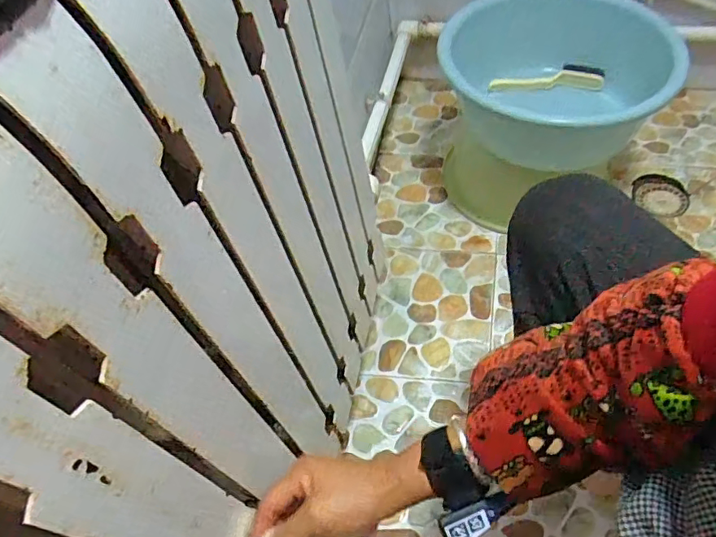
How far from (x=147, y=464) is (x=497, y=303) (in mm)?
756

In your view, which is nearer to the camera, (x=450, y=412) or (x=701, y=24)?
(x=450, y=412)

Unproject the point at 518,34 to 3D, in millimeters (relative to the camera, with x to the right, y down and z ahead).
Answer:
(340, -483, 1094)

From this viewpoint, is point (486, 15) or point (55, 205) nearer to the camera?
point (55, 205)

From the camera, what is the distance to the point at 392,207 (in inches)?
46.50

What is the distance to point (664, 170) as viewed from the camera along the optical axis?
114.3cm

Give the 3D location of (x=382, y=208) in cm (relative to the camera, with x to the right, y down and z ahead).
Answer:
(6.1, -12.9, 118.0)

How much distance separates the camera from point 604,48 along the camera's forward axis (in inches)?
43.86

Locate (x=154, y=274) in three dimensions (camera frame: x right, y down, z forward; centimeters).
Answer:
(-11.4, 0.5, 32.5)

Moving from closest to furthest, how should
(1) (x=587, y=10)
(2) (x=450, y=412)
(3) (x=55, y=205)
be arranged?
(3) (x=55, y=205) < (2) (x=450, y=412) < (1) (x=587, y=10)

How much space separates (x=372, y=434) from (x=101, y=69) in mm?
685

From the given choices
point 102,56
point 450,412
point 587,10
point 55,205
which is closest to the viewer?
point 55,205

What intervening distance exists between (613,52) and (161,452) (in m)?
1.209

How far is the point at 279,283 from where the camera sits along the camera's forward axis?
0.562 m

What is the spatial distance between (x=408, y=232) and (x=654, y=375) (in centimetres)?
82.4

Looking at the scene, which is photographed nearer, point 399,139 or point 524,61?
point 524,61

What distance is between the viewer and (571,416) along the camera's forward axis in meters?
0.370

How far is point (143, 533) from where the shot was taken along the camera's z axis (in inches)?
12.68

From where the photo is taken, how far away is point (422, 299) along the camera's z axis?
39.42 inches

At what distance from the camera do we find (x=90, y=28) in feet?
0.933

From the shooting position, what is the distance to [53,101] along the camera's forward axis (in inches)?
10.49

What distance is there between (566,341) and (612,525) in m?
0.480

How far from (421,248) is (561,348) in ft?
2.304
